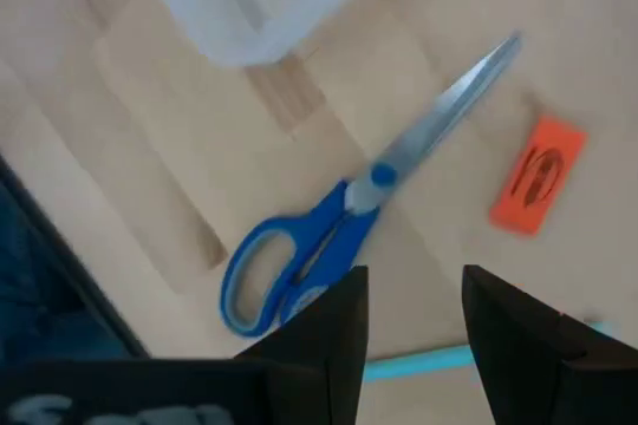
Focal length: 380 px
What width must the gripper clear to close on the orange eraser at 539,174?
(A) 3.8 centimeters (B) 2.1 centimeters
(B) 2.1 centimeters
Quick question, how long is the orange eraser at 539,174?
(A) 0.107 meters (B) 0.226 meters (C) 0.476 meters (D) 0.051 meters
(D) 0.051 meters
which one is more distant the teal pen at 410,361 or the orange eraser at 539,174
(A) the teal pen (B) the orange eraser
(A) the teal pen
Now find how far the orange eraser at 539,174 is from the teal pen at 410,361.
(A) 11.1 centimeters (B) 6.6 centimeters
(A) 11.1 centimeters
